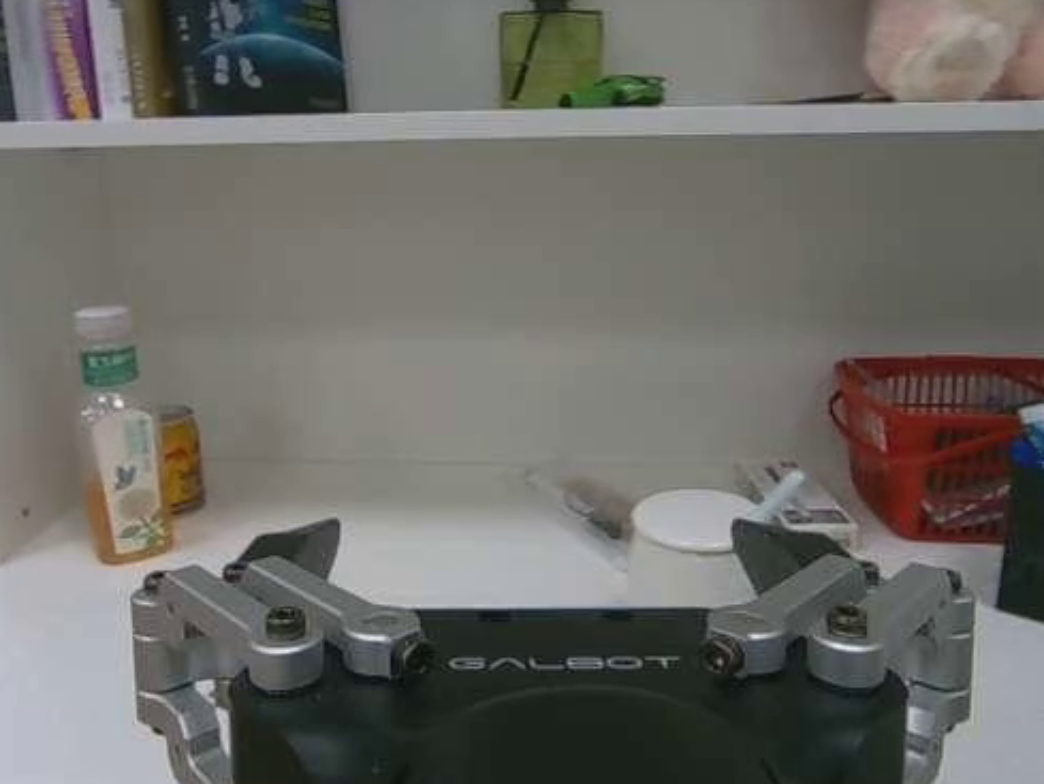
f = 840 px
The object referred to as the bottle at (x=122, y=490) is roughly 205 mm long.
